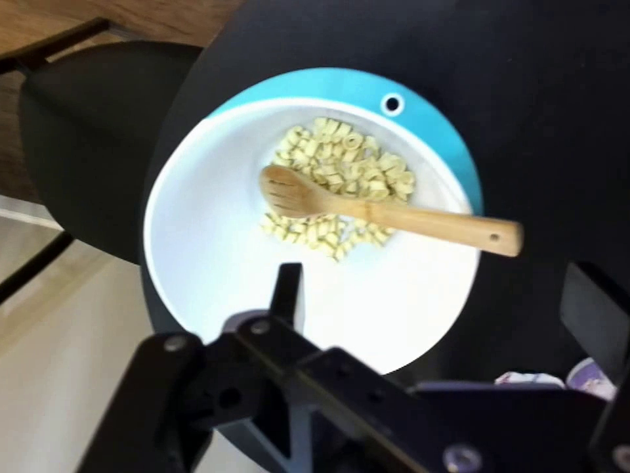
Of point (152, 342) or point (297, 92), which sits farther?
point (297, 92)

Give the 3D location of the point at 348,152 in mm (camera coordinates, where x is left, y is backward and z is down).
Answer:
(-35, -507, -89)

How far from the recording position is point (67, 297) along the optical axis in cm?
133.7

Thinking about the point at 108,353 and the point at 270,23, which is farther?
the point at 108,353

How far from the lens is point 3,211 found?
5.058 feet

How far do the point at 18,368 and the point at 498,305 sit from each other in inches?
43.36

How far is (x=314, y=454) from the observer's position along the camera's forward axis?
0.101 metres

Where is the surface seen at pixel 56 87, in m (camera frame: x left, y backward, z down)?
(0.434, -0.842, -0.252)

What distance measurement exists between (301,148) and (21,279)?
78.5 centimetres

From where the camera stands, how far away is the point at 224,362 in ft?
0.372

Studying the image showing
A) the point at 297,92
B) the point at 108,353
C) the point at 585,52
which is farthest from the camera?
the point at 108,353

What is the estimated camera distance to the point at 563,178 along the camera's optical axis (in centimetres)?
50.0

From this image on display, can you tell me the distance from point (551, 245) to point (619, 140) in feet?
0.444

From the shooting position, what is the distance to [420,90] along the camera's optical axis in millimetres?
478

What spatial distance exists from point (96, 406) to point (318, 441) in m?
1.151

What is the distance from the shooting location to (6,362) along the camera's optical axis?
118.1 centimetres

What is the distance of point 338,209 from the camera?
459 millimetres

